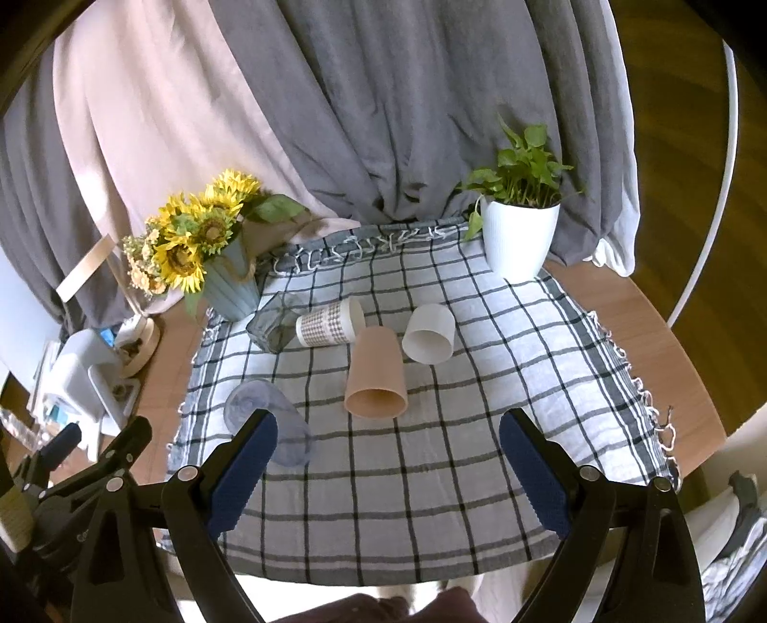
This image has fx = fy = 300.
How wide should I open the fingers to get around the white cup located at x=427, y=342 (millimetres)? 62 millimetres
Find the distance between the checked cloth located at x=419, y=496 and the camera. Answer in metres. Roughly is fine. 0.29 metres
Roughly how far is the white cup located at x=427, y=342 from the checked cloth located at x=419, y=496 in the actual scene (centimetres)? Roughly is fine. 19 centimetres
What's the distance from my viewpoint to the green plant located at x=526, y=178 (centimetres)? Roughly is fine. 39 centimetres
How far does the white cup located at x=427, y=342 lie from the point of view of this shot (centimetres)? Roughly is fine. 39 centimetres
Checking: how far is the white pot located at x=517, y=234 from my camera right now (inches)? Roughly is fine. 16 inches
